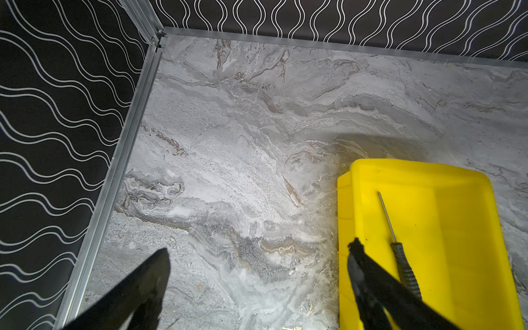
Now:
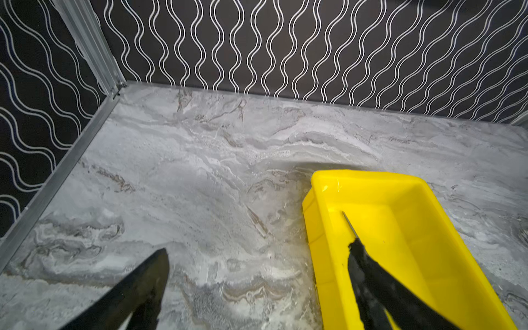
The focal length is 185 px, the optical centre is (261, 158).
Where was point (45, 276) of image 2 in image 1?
[139, 216]
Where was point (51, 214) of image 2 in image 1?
[132, 171]
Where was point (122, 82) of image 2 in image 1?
[160, 29]
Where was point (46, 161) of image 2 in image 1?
[116, 120]
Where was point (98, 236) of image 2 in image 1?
[167, 191]
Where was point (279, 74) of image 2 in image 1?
[334, 12]
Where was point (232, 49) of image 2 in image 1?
out of view
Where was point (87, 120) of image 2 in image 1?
[138, 74]
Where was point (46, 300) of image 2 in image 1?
[143, 231]
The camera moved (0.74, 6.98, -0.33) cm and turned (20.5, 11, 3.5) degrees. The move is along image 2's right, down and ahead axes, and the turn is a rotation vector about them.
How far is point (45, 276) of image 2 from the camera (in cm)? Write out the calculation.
Match in image 1: (139, 216)
Lens distortion: small, but non-square pixels can throw off triangulation
Depth ≈ 21.9 cm
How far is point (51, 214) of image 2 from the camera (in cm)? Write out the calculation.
Match in image 1: (132, 171)
Lens distortion: small
Corrected for the turn = (132, 171) rotated by (-20.5, -11, -3.5) degrees = (53, 265)
Disparity in y = 265 − 214 = 51 px
Pixels from centre = 265 − 158 = 107 px
Depth = (focal length × move down − pixels from centre × move ahead) / disparity = (185 × 6.98 − 107 × (-0.33)) / 51 = (1291.3 − (-35.31)) / 51 = 1326.61 / 51 = 26.0 cm
